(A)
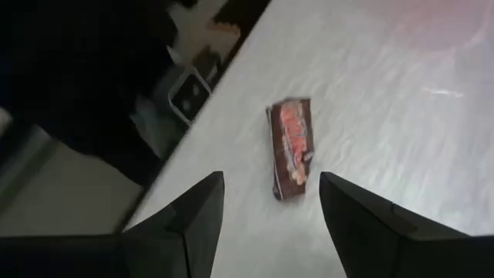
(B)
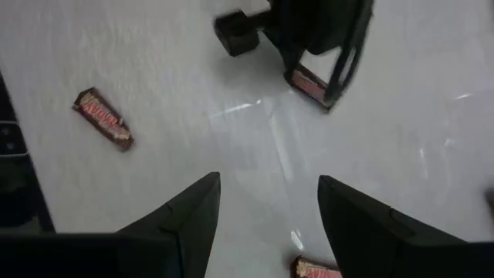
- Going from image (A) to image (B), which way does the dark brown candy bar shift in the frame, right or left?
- left
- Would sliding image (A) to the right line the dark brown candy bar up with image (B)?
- no
